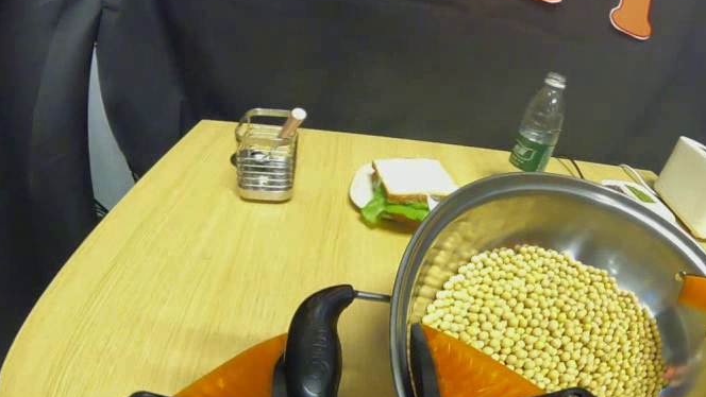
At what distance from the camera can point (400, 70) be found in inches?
25.52

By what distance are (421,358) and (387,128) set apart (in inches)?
26.39

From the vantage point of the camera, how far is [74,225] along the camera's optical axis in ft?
1.927

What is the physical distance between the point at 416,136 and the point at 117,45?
738 mm

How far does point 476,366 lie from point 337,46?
0.674m

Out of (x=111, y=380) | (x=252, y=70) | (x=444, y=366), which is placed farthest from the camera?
(x=252, y=70)

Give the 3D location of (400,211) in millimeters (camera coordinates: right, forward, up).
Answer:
(58, 416, -19)

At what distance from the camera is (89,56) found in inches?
19.73

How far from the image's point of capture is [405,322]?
0.131m

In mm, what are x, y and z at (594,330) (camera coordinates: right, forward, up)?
(168, 177, -111)

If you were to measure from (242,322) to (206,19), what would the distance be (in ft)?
2.262

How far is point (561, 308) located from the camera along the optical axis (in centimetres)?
19.6

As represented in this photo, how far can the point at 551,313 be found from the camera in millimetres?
192

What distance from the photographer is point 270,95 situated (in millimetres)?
705

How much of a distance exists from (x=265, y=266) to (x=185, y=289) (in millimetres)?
90

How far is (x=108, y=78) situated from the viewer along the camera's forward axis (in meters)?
0.571

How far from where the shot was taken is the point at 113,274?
280 millimetres

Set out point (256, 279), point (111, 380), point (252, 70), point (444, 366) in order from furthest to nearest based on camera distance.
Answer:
1. point (252, 70)
2. point (256, 279)
3. point (111, 380)
4. point (444, 366)

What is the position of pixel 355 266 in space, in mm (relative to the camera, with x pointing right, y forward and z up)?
(3, 366, -86)

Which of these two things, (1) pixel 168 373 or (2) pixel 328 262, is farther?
(2) pixel 328 262

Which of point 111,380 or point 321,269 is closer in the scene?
point 111,380

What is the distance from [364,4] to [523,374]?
2.255ft

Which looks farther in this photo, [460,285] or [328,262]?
[328,262]
